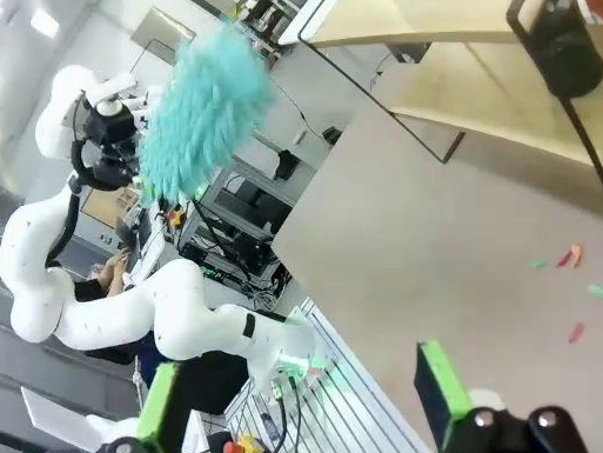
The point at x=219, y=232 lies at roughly 112.2 in from the camera.
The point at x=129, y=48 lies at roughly 186.8 in from the camera.
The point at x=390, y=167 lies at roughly 34.5 in from the camera.
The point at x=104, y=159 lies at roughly 24.5 in from the camera.
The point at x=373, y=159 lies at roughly 37.2 in from the camera.
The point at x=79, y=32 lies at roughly 173.0 in from the camera.
